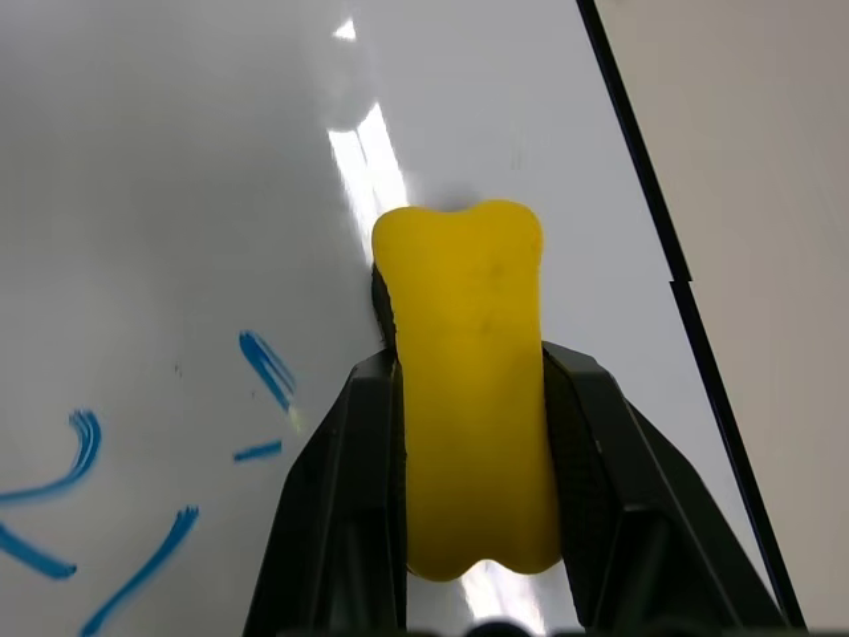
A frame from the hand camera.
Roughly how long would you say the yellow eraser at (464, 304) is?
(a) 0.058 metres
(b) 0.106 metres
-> (a)
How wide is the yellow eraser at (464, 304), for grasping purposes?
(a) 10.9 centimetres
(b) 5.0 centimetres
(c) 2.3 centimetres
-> (c)
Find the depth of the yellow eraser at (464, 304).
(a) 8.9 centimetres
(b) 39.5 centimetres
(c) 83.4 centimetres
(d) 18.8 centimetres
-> (a)
